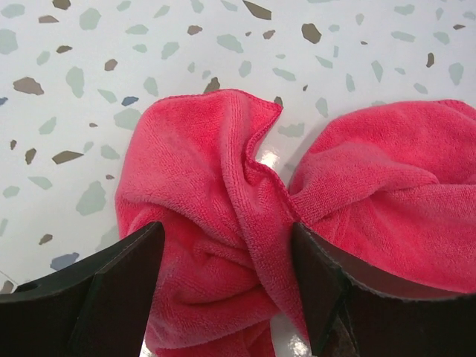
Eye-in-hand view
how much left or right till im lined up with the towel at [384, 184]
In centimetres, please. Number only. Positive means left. -8.7
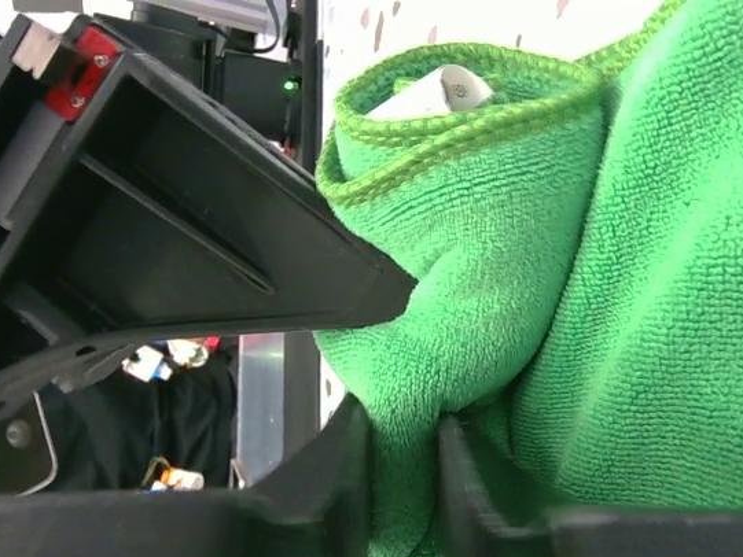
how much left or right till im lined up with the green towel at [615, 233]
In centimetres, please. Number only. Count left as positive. -3.8
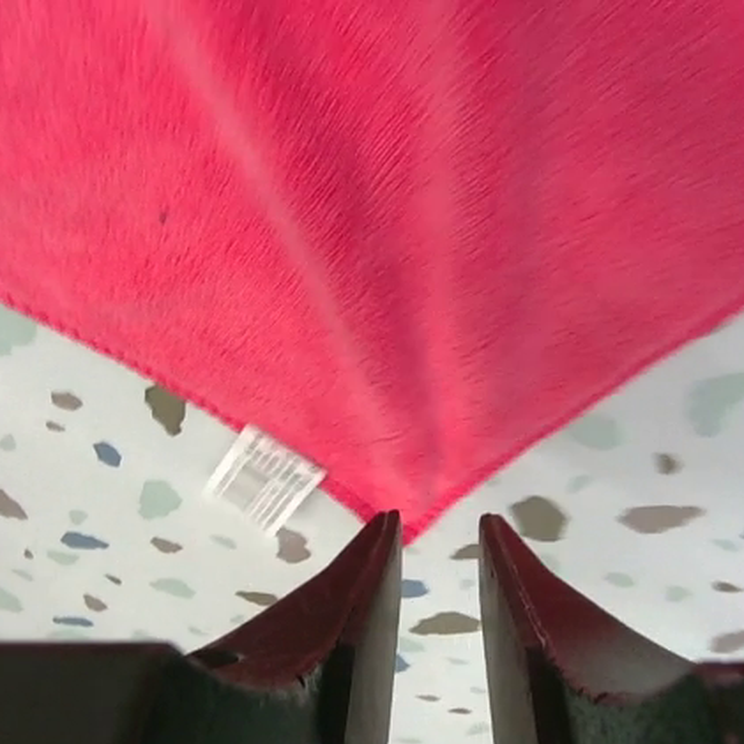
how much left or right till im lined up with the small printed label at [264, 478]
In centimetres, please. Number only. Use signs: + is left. +5.0
